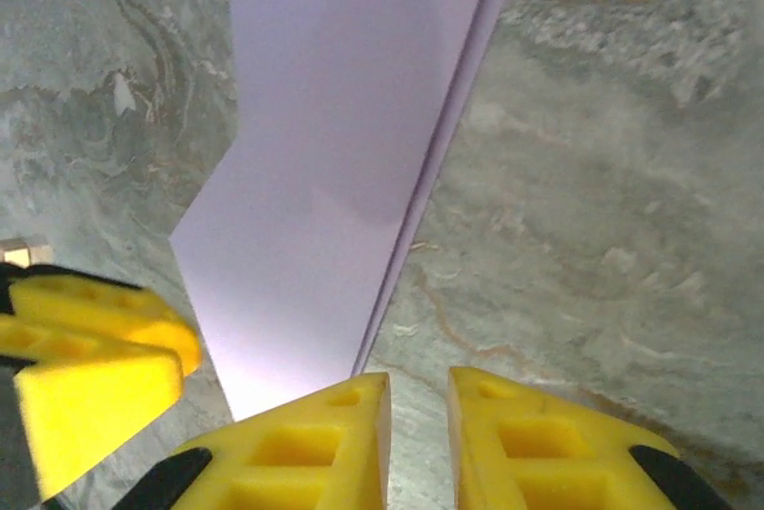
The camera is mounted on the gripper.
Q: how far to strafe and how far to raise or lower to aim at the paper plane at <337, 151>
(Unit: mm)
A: In the plane perpendicular to the gripper's axis, the tool must move to align with the paper plane at <337, 151> by 21 millimetres left and 28 millimetres up.
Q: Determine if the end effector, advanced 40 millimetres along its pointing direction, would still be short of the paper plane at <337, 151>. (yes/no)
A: Yes
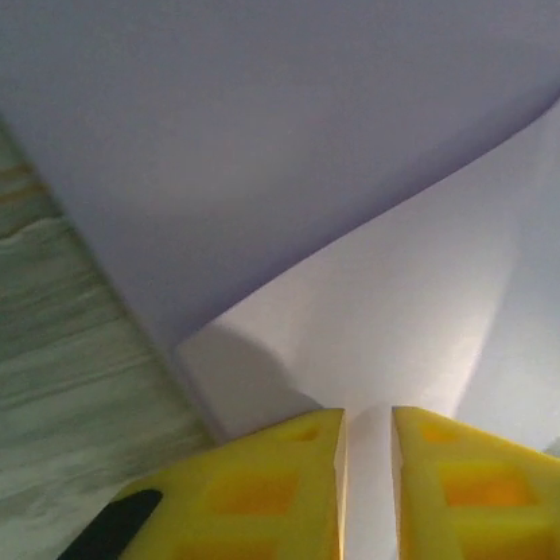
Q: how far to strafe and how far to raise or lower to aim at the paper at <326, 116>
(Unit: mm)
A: In the plane perpendicular to the gripper's axis, the tool must move to align with the paper at <326, 116> by 7 millimetres left and 53 millimetres up.
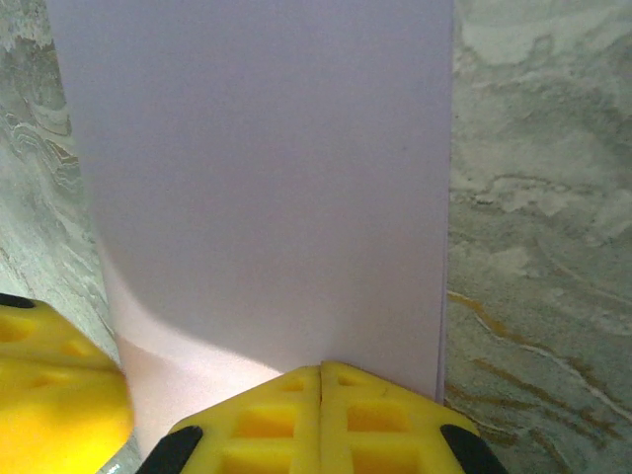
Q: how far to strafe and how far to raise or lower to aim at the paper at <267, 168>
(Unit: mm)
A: In the plane perpendicular to the gripper's axis, the tool must move to align with the paper at <267, 168> by 13 millimetres left and 48 millimetres up.
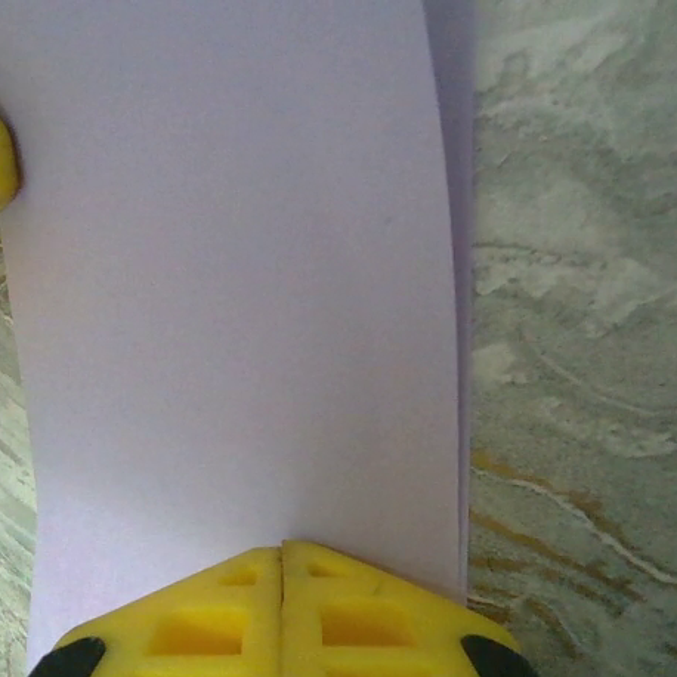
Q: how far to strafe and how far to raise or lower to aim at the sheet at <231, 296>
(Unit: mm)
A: In the plane perpendicular to the gripper's axis, the tool must move to align with the sheet at <231, 296> by 8 millimetres left and 42 millimetres up.
